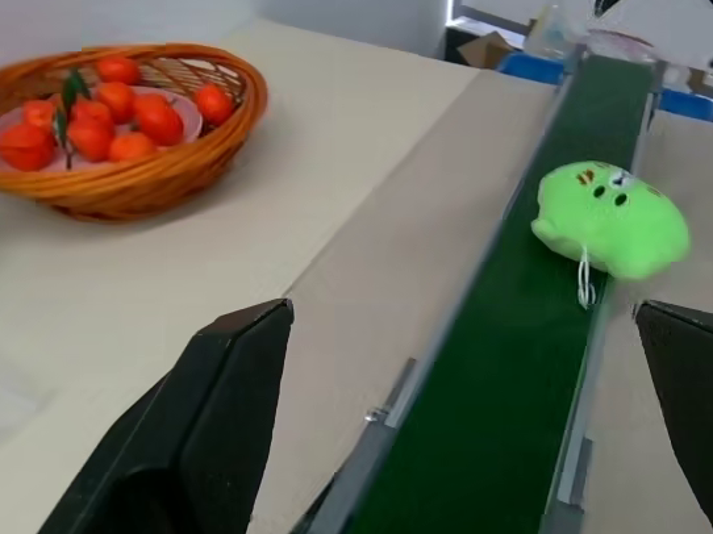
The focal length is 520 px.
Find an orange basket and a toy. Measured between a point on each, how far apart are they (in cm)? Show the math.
Orange basket: at (136, 190), depth ≈ 39.6 cm
Toy: at (604, 217), depth ≈ 33.5 cm
Gap in the image plane ≈ 33.8 cm
Depth gap = 39.6 - 33.5 = 6.1 cm
Distance = √(gap in the image plane² + depth gap²) = √(33.8² + 6.1²) = 34.3 cm
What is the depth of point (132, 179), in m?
0.380
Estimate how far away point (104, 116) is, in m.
0.460
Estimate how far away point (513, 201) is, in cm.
42.0
